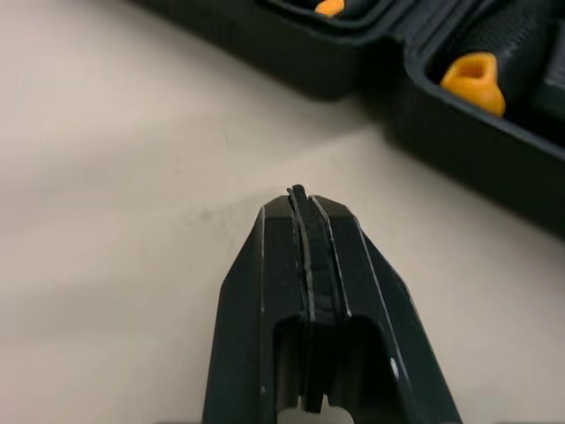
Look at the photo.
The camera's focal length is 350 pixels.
Q1. From the viewpoint of this shot, is pixel (305, 86) under 0.27 meters away?
A1. Yes

Q2. nearer the camera? pixel (420, 179) or pixel (520, 150)
Tell me briefly.
A2. pixel (520, 150)

Q3. Camera distance of pixel (177, 234)? Answer in a sentence.
A3. It's about 0.111 meters away.

Q4. distance from camera to pixel (265, 56)? Tell me briefly.
A4. Looks like 0.136 meters.

